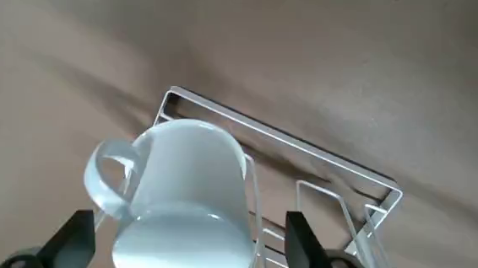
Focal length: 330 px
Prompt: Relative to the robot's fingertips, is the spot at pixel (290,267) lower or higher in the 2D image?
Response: lower

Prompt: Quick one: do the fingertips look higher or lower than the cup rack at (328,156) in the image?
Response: lower

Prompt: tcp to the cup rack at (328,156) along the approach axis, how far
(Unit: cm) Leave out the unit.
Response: 14.3

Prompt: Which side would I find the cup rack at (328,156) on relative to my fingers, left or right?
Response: right

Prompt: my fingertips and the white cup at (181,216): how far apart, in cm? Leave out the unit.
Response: 1.1

